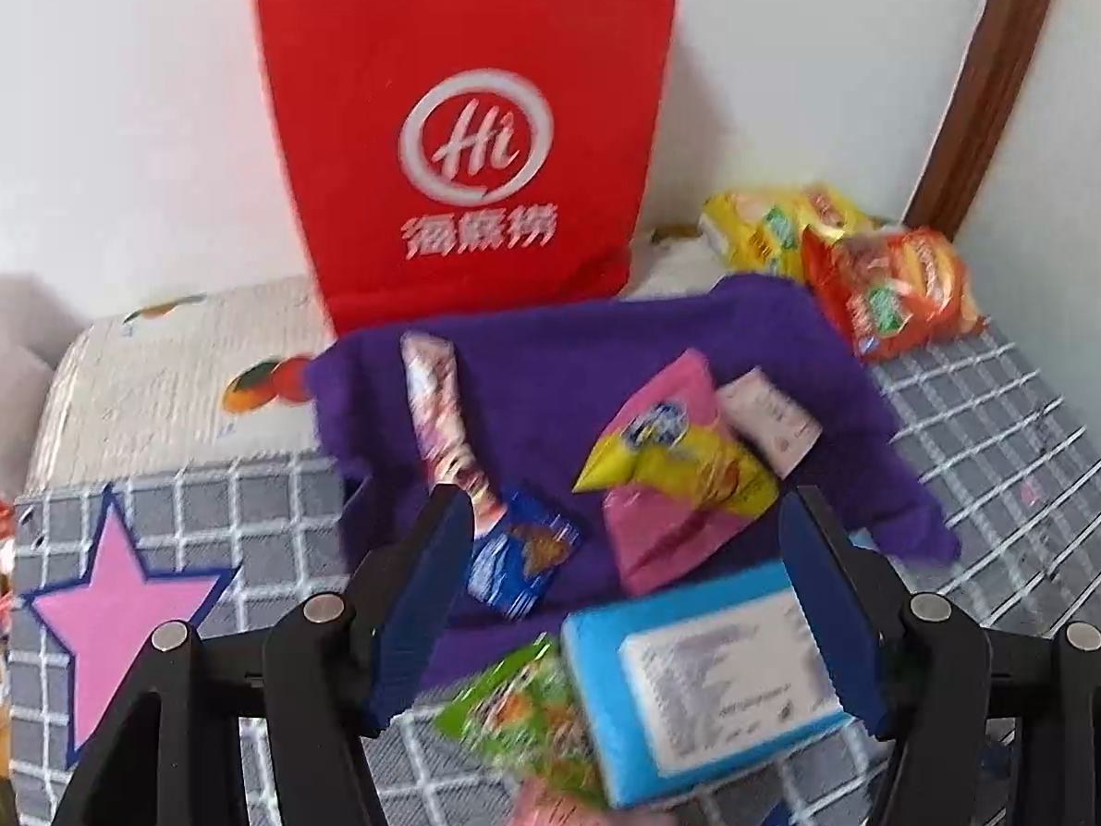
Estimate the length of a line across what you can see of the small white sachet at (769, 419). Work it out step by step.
True span ≈ 7.2 cm
Edges: (733, 381), (805, 457)
Span in the image = √((805 − 733)² + (457 − 381)²) = 105 px
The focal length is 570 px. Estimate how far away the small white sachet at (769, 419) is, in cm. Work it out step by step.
Depth = focal length × true span ÷ span in the image = 570 × 7.2 ÷ 105 = 39.1 cm
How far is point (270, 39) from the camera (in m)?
0.208
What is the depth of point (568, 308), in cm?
38.6
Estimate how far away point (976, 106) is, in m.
0.550
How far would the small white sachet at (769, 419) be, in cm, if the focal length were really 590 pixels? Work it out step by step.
Depth = focal length × true span ÷ span in the image = 590 × 7.2 ÷ 105 = 40.5 cm
